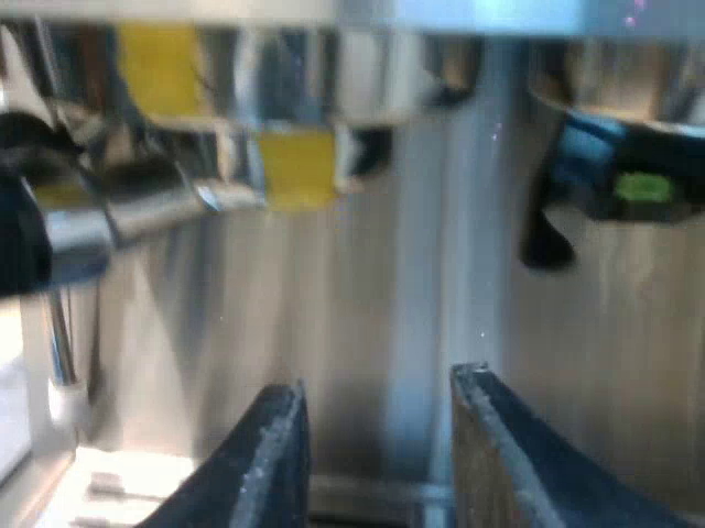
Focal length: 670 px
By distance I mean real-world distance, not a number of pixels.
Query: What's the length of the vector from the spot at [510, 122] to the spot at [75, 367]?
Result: approx. 7 inches
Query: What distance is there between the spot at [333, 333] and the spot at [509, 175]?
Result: approx. 3 inches
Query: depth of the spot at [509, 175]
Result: approx. 8 inches
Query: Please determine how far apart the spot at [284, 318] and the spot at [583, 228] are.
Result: approx. 4 inches
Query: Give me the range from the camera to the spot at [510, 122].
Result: approx. 8 inches
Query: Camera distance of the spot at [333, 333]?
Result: approx. 9 inches
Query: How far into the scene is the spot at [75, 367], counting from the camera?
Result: approx. 10 inches
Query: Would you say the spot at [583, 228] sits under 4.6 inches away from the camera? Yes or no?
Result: no
